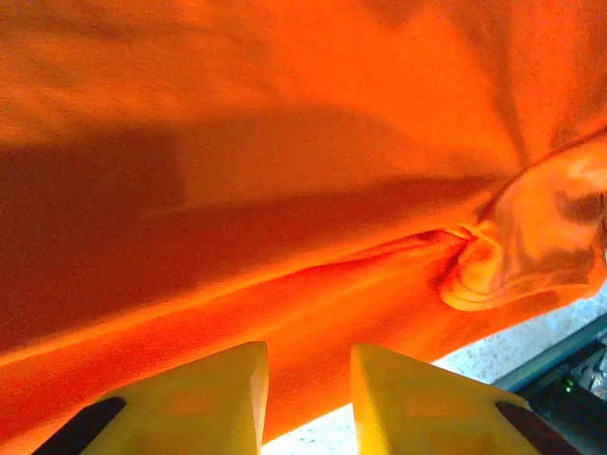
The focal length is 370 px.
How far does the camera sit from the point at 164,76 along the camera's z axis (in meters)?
0.096

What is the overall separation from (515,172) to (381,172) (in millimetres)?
83

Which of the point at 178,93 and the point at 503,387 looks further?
the point at 503,387

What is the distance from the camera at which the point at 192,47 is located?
0.320 ft

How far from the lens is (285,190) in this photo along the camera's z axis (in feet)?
0.410

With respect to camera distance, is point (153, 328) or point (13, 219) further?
point (153, 328)

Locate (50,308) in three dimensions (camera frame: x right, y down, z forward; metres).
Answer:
(-0.069, 0.022, 0.099)

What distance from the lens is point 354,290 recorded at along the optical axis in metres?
0.160

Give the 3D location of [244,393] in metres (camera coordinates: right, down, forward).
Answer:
(-0.011, 0.030, 0.066)

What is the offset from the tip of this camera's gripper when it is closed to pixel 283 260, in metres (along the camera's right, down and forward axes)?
(-0.008, -0.023, 0.036)

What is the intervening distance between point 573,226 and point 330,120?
0.665 feet

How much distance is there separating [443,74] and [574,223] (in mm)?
163

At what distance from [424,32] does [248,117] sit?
7.4cm

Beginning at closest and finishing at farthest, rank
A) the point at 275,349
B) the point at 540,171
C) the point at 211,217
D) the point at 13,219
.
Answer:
the point at 13,219 < the point at 211,217 < the point at 275,349 < the point at 540,171

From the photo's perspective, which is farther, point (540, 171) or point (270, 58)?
point (540, 171)

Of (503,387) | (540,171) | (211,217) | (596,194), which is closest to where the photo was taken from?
(211,217)

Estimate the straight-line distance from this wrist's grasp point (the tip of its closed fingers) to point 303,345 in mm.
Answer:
67

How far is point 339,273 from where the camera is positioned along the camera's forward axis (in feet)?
0.488

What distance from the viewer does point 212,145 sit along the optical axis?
0.109 m

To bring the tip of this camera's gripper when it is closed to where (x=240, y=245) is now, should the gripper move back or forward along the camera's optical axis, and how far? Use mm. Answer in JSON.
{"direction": "forward", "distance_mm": 28}

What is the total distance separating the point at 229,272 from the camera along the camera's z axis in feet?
0.395

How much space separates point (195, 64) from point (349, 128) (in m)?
0.056

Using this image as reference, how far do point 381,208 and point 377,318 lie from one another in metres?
0.060

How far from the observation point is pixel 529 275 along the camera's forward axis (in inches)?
8.84

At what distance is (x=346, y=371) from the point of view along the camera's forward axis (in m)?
0.171

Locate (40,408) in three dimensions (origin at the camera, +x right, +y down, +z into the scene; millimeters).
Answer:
(-81, 56, 113)

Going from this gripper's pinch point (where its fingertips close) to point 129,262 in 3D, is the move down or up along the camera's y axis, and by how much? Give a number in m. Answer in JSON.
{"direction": "up", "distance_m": 0.024}
